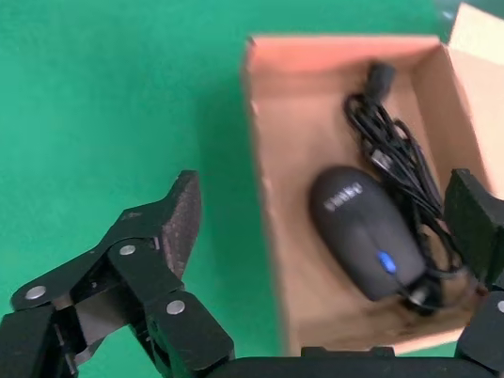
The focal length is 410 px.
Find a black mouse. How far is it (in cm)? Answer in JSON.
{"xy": [356, 216], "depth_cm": 29.7}
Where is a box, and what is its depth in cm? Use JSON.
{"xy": [489, 99], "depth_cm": 36.6}
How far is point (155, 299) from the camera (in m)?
0.086
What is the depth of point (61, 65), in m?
0.315
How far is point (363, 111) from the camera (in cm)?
34.3
